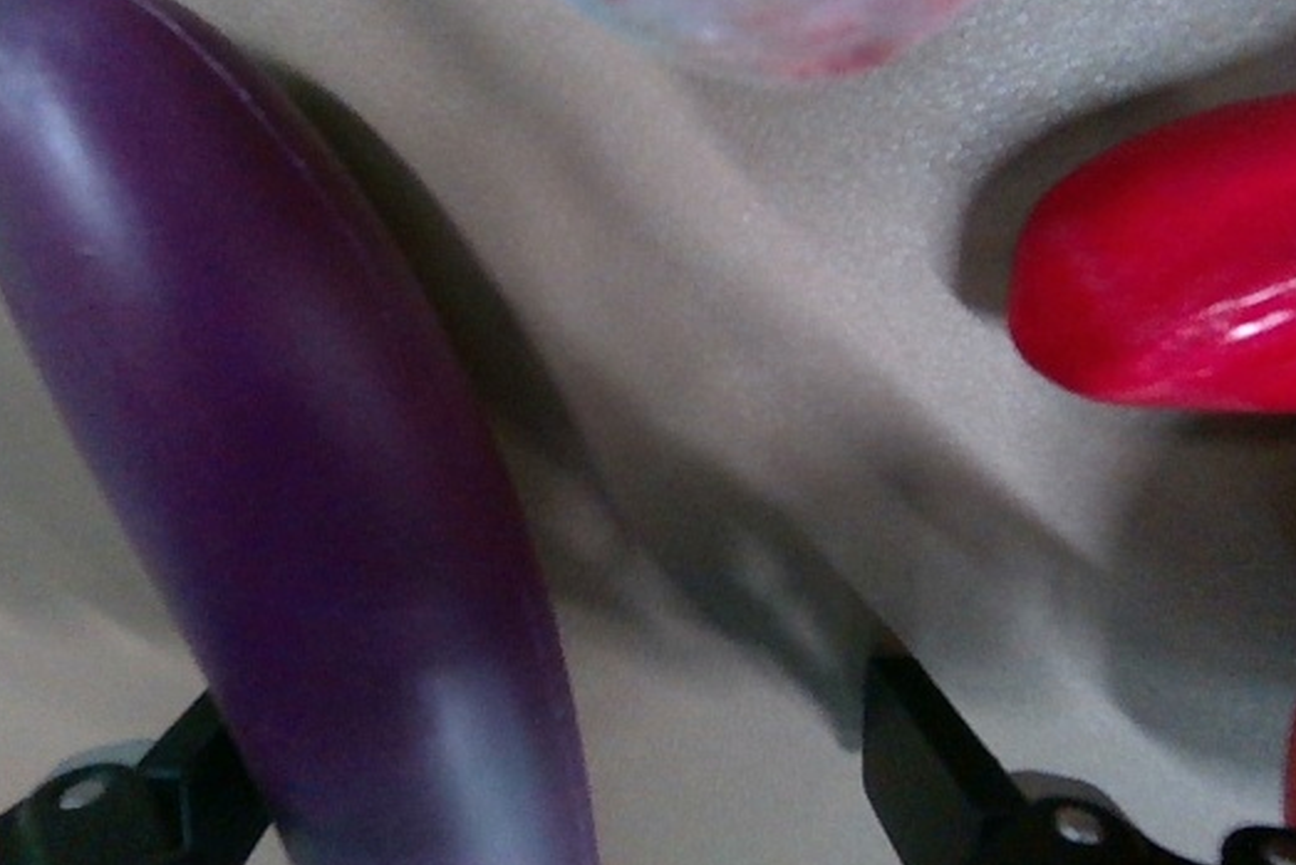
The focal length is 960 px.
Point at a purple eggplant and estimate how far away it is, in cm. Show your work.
Position in the image: (273, 447)
Endpoints: (126, 533), (457, 364)
Size in pixels = √((457 - 126)² + (533 - 364)²) = 372 px
True size ≈ 4.1 cm
Distance from the camera = focal length × true size / size in pixels = 960 × 4.1 / 372 = 10.6 cm
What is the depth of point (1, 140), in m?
0.094
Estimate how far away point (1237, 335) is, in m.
0.088
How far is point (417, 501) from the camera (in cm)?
10.5
